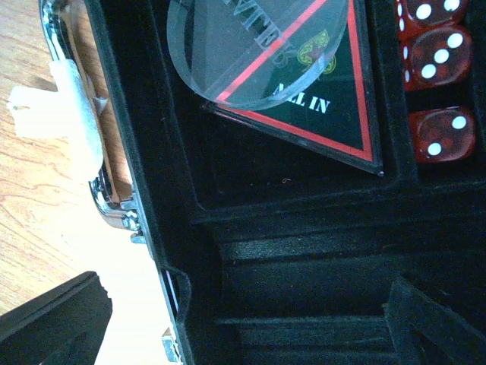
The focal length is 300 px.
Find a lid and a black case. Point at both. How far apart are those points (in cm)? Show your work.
Lid: at (235, 49), depth: about 9.9 cm
Black case: at (279, 271), depth: about 12.5 cm
Gap across the image: about 8.4 cm
Depth gap = 12.5 - 9.9 = 2.6 cm
Distance = sqrt(gap across the image^2 + depth gap^2) = sqrt(8.4^2 + 2.6^2) = 8.8 cm
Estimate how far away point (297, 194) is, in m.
0.10
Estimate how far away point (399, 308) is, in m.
0.09
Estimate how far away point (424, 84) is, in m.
0.09
